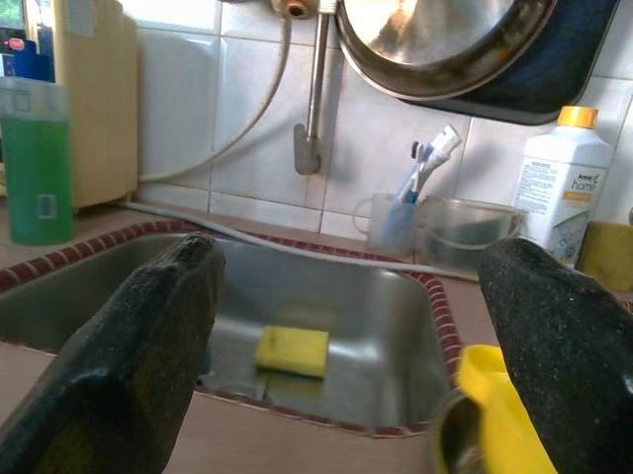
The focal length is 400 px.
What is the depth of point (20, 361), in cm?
24.6
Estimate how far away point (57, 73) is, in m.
0.456
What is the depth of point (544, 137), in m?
0.481
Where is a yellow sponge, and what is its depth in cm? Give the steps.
Location: (291, 350)
Edge pixels: (259, 344), (326, 355)
Apparent span = √((326 - 259)² + (355 - 344)²) = 68 px
Real span ≈ 9.2 cm
Distance = focal length × real span / apparent span = 400 × 9.2 / 68 = 54.1 cm
